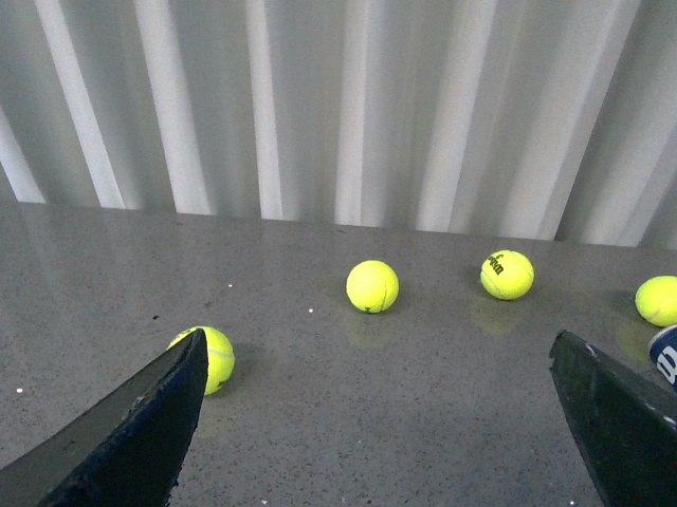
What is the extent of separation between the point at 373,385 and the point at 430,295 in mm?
191

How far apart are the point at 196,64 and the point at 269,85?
11.5 centimetres

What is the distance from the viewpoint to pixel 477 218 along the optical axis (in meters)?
0.745

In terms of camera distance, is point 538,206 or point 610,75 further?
point 538,206

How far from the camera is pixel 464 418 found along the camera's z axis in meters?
0.415

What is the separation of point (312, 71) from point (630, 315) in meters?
0.574

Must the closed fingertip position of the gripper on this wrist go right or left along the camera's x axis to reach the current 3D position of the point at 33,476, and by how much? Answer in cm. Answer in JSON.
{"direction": "left", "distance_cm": 5.2}

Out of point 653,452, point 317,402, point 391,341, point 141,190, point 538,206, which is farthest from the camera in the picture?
point 141,190

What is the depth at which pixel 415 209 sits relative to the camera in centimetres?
74.4

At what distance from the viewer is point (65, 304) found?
528 mm

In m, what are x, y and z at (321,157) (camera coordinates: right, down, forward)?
(-0.028, -0.169, 0.702)

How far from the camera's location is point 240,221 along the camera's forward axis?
29.78 inches

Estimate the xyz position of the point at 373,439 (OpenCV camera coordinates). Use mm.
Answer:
(33, 167, 389)

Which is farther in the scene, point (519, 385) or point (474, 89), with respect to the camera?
point (474, 89)

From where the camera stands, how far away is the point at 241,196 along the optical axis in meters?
0.752

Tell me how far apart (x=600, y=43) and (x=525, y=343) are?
42.6cm

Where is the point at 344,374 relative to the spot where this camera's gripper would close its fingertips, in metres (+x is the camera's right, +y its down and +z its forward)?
(-0.002, 0.103, 0.355)

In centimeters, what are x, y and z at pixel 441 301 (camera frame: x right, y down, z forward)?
(14.3, 5.8, 58.1)

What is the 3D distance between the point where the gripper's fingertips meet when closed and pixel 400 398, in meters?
0.357

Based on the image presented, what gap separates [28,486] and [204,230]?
0.690 m

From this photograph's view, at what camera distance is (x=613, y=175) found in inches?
26.75

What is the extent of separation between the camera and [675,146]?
0.638 meters

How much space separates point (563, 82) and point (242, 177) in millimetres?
523

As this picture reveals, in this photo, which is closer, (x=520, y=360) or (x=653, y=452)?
(x=653, y=452)

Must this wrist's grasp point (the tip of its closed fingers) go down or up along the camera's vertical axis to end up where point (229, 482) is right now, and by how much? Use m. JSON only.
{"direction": "down", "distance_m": 0.164}

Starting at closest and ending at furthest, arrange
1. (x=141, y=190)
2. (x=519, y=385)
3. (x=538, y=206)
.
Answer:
(x=519, y=385), (x=538, y=206), (x=141, y=190)

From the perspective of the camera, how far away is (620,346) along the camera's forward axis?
52.3cm
